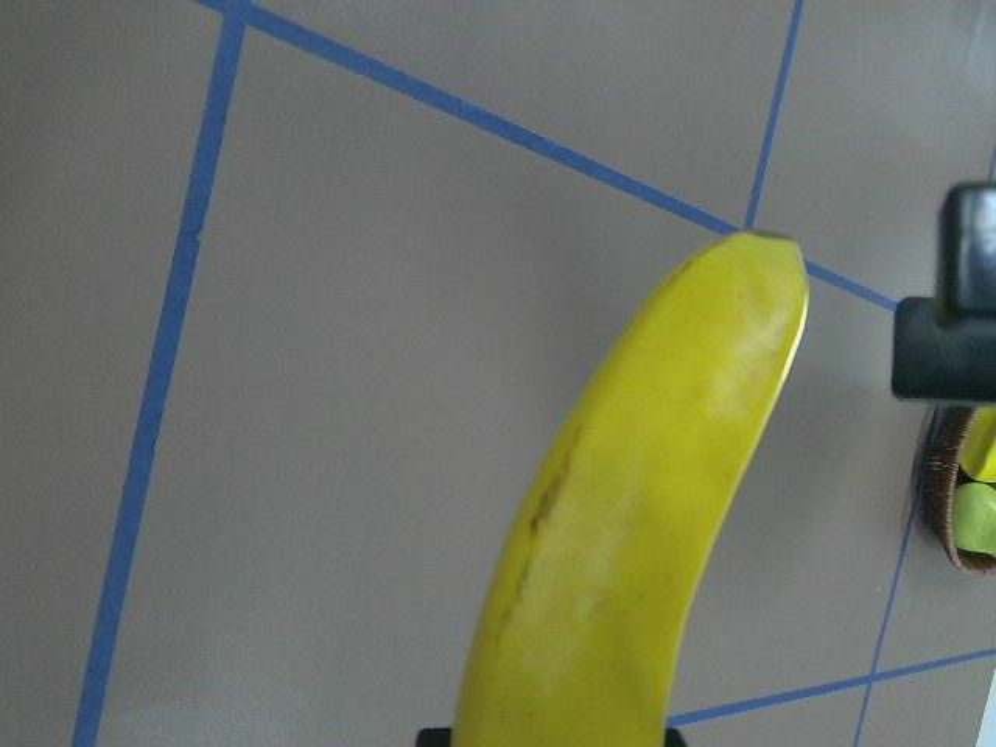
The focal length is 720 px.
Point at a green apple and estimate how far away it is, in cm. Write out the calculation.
Location: (973, 514)
Opposite edges: (974, 483), (974, 550)
Span in pixels = 550 - 483 = 67 px
Physical span: about 8.0 cm
Depth = focal length * physical span / span in pixels = 720 * 8.0 / 67 = 86.0 cm
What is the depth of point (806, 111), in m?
0.58
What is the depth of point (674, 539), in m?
0.13
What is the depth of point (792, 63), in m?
0.56
